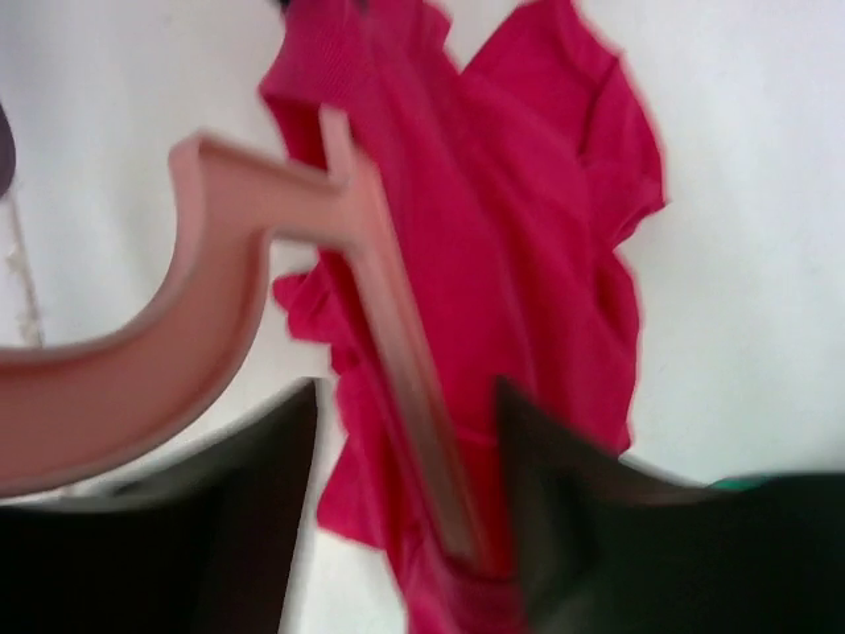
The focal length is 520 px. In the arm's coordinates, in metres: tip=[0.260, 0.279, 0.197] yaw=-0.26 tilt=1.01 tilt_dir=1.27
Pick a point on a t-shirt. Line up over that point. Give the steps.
T-shirt: pixel (528, 225)
Spot straight below the gripper: (399, 390)
Offset right in the image ≈ 0.068 m
Offset up in the image ≈ 0.085 m
Image right, in the arm's axes = (cos(yaw), sin(yaw)) = (cos(-0.26), sin(-0.26)) = (0.966, -0.257)
Image up, in the arm's axes = (-sin(yaw), cos(yaw)) = (0.257, 0.966)
Move = offset right · image right + offset up · image up = 0.068 · (0.966, -0.257) + 0.085 · (0.257, 0.966) = (0.088, 0.065) m
Target = tip + move = (0.260, 0.279) + (0.088, 0.065) = (0.348, 0.344) m
Length of the move = √(0.088² + 0.065²) = 0.109 m
Already lined up (within 0.02 m)? 0.109 ≥ 0.02, so no
